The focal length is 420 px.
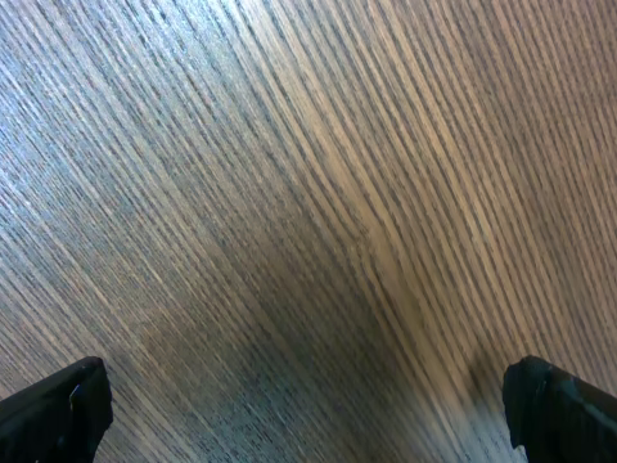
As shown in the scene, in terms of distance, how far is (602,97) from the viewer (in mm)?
106

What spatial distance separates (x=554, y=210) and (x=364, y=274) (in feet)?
0.18

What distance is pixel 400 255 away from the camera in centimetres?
11.1

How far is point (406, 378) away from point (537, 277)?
47mm

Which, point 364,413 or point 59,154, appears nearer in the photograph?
point 59,154

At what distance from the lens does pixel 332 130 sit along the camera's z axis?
10.3cm

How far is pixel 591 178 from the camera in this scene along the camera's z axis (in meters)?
0.11

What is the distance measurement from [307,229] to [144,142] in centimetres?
4.5

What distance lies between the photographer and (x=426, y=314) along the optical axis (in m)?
0.12

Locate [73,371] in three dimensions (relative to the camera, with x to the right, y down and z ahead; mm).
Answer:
(-47, 28, 84)

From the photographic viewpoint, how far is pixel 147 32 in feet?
0.31

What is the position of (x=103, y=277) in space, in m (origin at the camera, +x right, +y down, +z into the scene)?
(-0.051, 0.011, 0.105)

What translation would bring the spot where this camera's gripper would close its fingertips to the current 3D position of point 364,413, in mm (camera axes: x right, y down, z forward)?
(15, 18, 24)

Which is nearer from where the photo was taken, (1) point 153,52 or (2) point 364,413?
(1) point 153,52

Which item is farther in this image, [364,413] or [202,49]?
[364,413]

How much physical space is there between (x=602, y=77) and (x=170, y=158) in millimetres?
111

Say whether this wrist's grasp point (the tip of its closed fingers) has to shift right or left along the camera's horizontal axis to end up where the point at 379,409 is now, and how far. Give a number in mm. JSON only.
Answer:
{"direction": "right", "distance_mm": 20}

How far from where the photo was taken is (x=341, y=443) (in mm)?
121

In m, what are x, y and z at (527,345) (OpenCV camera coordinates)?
(0.064, 0.033, 0.120)

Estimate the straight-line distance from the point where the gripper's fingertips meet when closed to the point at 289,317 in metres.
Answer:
0.02

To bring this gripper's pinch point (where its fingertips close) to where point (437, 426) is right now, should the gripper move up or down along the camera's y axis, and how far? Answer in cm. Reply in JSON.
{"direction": "down", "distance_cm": 2.4}

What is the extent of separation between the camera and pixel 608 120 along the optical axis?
0.353ft

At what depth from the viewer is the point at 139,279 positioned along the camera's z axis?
0.11m

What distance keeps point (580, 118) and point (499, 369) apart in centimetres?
7.3

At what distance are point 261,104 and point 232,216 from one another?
0.03 m
